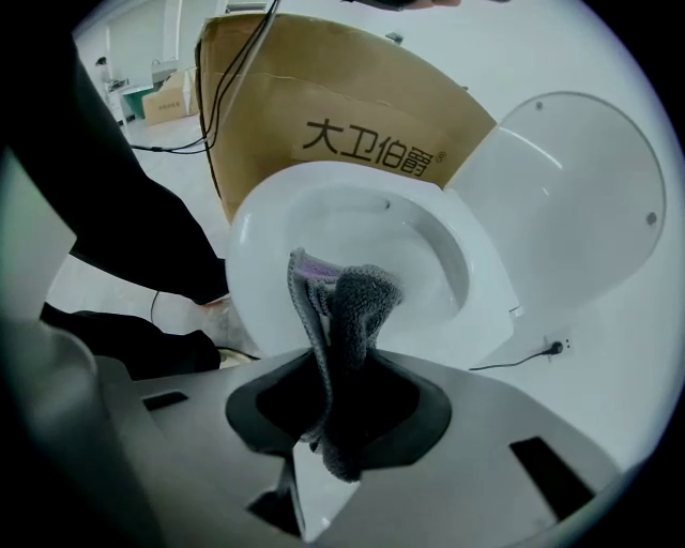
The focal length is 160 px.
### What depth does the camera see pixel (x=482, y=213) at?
About 26.2 cm

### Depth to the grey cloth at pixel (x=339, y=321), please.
About 9.5 cm

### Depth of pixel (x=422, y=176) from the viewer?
About 41.3 cm

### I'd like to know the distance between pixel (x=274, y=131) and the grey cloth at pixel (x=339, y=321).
About 38.9 cm

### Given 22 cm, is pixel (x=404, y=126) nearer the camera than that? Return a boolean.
False

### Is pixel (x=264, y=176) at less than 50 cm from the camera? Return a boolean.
True

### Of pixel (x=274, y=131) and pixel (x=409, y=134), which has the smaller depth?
Pixel (x=274, y=131)

